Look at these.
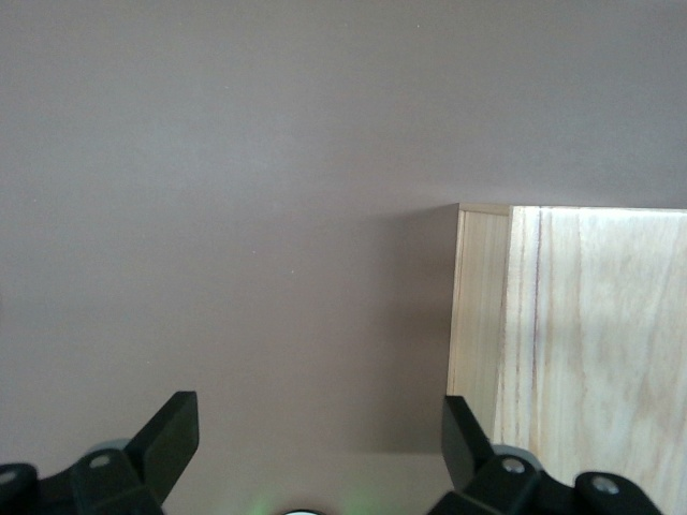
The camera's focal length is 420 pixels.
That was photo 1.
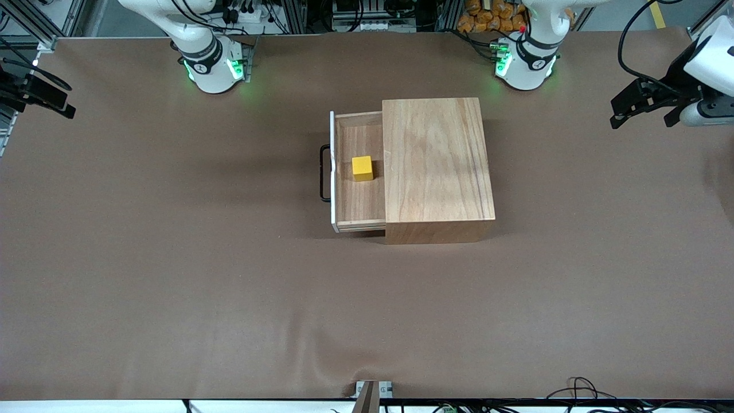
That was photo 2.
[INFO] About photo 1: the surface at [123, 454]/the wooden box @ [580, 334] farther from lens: wooden box @ [580, 334]
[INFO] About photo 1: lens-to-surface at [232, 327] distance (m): 0.657
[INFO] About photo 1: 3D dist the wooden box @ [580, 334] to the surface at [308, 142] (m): 0.433
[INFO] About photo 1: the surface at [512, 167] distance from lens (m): 0.616
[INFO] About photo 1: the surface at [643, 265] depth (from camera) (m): 0.421
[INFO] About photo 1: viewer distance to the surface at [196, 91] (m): 0.606
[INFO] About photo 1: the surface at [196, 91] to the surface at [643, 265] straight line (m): 0.609
